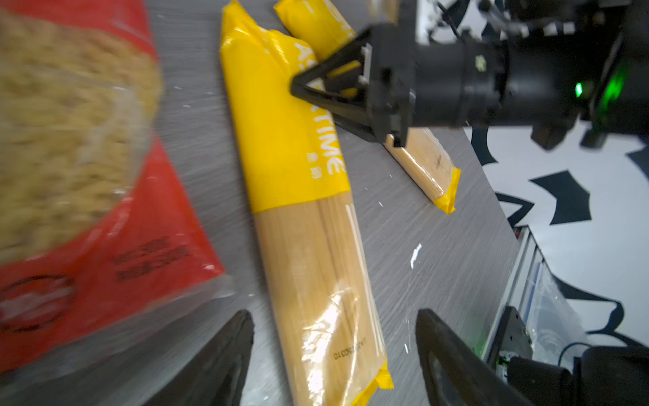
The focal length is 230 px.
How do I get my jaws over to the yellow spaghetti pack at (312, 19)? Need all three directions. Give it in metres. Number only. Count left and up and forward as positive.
[+0.019, +0.134, +0.219]
